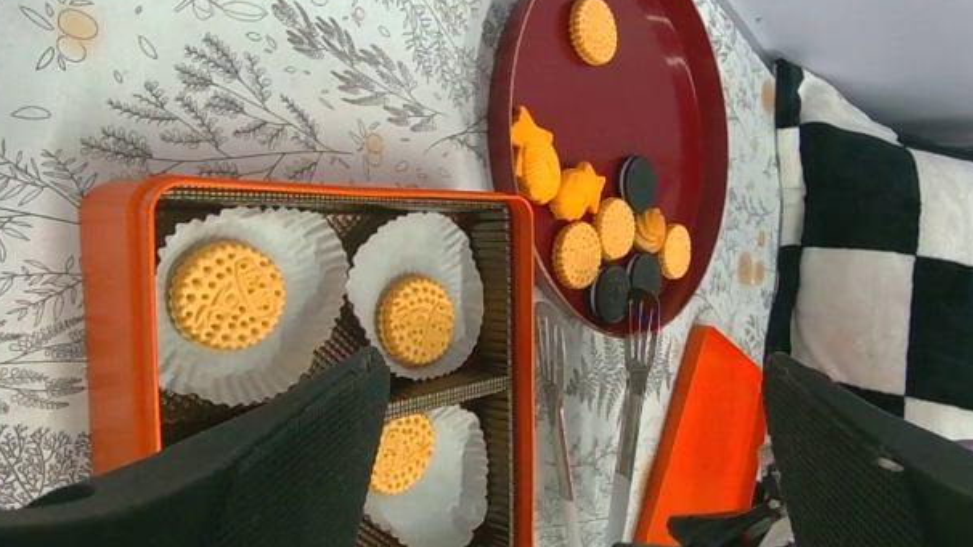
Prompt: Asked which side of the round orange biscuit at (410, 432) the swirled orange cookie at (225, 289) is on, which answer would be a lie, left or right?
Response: right

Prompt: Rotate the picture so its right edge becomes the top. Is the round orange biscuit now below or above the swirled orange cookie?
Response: above

